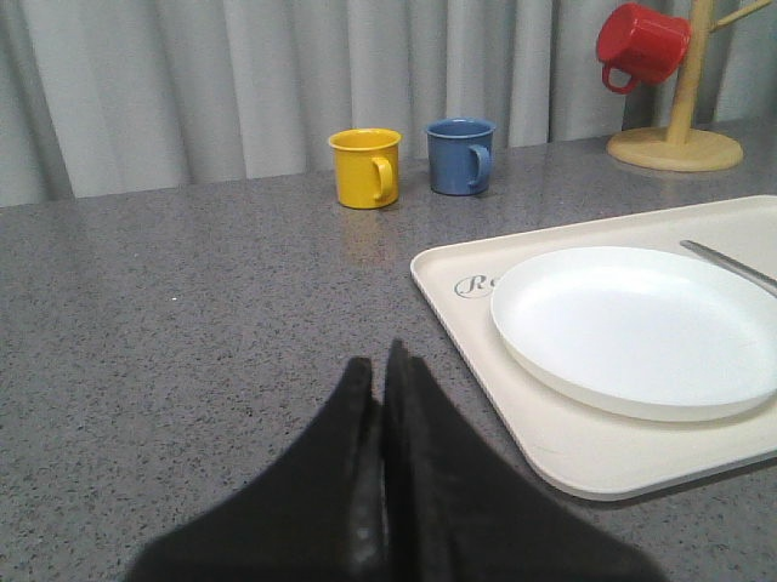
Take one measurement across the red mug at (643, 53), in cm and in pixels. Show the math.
Actual span ≈ 9.3 cm
Edges: (598, 38), (677, 64)
Span in the image = √((677 − 598)² + (64 − 38)²) = 83 px
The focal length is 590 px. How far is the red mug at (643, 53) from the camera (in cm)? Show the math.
Depth = focal length × actual span ÷ span in the image = 590 × 9.3 ÷ 83 = 66.1 cm
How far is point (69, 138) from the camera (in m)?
0.673
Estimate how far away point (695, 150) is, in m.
0.715
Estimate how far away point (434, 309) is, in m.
0.430
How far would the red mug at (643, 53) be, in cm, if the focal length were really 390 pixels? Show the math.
Depth = focal length × actual span ÷ span in the image = 390 × 9.3 ÷ 83 = 43.7 cm
